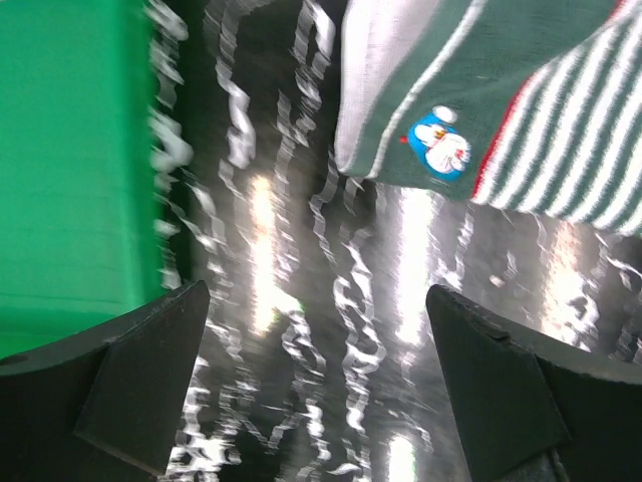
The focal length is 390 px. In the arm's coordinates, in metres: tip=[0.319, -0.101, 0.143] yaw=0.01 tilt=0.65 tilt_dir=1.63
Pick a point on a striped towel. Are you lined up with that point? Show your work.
Striped towel: at (503, 104)
Going straight down, the gripper lands at: (326, 232)
Error right in the picture ≈ 0.103 m
Error up in the picture ≈ 0.083 m
Picture right, in the arm's axes = (cos(yaw), sin(yaw)) = (cos(0.01), sin(0.01)) = (1.000, 0.010)
Picture up, in the arm's axes = (-sin(yaw), cos(yaw)) = (-0.010, 1.000)
Move = error right × picture right + error up × picture up = 0.103 × (1.000, 0.010) + 0.083 × (-0.010, 1.000) = (0.102, 0.084) m
New position = tip + move = (0.319, -0.101) + (0.102, 0.084) = (0.421, -0.017) m
Length of the move = √(0.102² + 0.084²) = 0.132 m
Lined up (within 0.02 m)? 0.132 ≥ 0.02, so no
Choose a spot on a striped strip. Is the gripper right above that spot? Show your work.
Striped strip: at (391, 126)
Going straight down, the gripper lands at: (326, 232)
Error right in the picture ≈ 0.040 m
Error up in the picture ≈ 0.072 m
Picture right, in the arm's axes = (cos(yaw), sin(yaw)) = (cos(0.01), sin(0.01)) = (1.000, 0.010)
Picture up, in the arm's axes = (-sin(yaw), cos(yaw)) = (-0.010, 1.000)
Move = error right × picture right + error up × picture up = 0.040 × (1.000, 0.010) + 0.072 × (-0.010, 1.000) = (0.039, 0.072) m
New position = tip + move = (0.319, -0.101) + (0.039, 0.072) = (0.358, -0.029) m
Length of the move = √(0.039² + 0.072²) = 0.082 m
Lined up (within 0.02 m)? 0.082 ≥ 0.02, so no
